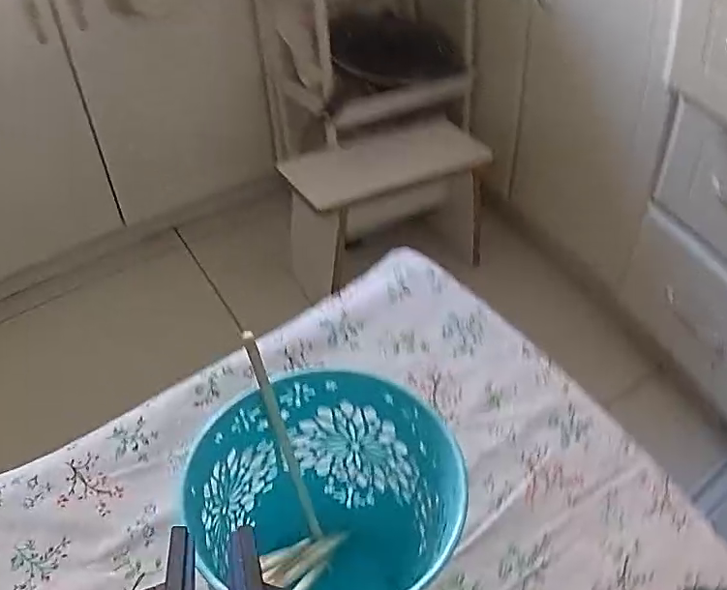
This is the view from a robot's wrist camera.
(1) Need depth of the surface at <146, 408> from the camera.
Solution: Roughly 0.466 metres.
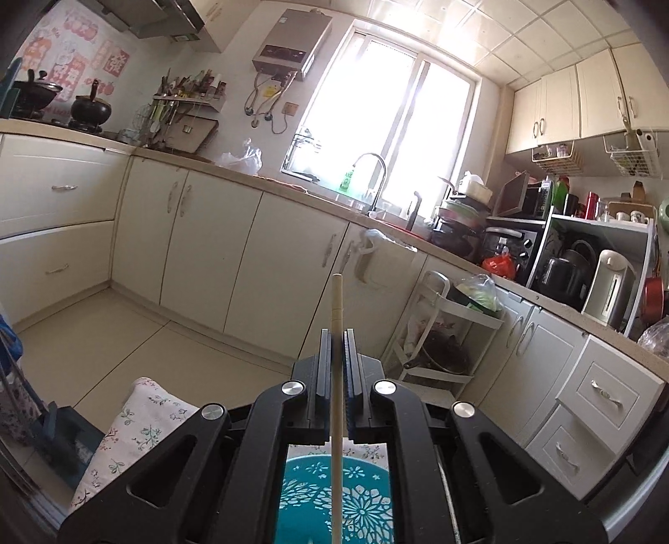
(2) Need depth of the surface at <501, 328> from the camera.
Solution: Roughly 0.915 metres.
